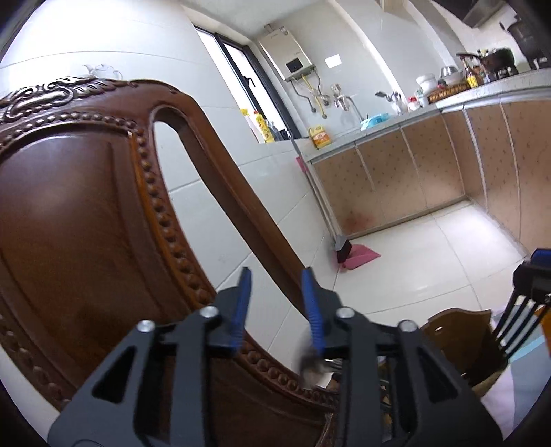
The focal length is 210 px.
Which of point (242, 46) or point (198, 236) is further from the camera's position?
point (242, 46)

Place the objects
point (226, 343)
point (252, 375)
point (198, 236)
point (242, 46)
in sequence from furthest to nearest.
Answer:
point (242, 46), point (198, 236), point (252, 375), point (226, 343)

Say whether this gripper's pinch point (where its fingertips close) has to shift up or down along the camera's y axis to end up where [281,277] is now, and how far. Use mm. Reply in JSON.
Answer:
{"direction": "down", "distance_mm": 34}

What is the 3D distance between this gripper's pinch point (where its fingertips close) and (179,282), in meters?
0.076

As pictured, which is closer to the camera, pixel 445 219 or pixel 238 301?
pixel 238 301

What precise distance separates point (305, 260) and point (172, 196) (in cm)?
73.0

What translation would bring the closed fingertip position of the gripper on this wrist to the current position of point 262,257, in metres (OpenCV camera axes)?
(-0.015, 0.010, 0.107)

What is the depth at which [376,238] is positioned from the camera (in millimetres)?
1547

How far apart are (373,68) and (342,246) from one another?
5.445ft

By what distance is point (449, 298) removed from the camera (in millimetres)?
669

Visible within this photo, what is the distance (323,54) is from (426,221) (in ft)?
5.869

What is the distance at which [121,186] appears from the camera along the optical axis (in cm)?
14.2

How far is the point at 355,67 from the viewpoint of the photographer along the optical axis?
5.009 feet

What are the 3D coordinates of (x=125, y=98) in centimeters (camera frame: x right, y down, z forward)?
(-17.6, -14.1, 17.0)

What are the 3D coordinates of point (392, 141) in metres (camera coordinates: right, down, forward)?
(0.845, -0.565, 1.305)

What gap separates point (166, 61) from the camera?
2.014 ft

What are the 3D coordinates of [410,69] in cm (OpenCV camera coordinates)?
(109.7, -121.5, 113.5)

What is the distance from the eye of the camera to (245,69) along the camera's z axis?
64.72 inches

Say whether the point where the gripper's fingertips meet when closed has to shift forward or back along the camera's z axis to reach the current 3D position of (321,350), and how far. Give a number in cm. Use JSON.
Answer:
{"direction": "back", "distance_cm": 6.7}

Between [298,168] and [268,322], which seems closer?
[268,322]

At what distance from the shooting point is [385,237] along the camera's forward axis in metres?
1.495

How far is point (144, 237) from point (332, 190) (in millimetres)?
1630

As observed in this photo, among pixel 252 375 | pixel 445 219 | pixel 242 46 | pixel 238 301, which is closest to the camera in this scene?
pixel 238 301

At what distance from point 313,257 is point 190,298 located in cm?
103.2

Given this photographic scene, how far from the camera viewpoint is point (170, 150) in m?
0.564

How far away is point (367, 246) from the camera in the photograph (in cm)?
152.1

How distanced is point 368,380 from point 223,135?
0.886 meters
